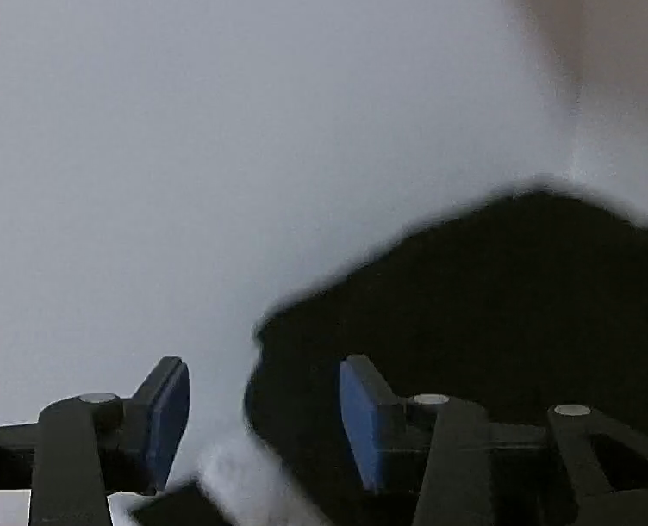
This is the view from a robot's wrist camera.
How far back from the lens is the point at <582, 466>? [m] 0.077 m
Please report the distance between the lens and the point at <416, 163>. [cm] 36.4 cm
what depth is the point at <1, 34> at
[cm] 23.0 cm
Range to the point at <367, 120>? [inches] 13.3 in
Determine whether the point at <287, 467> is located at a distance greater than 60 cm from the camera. no
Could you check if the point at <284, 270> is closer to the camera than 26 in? yes
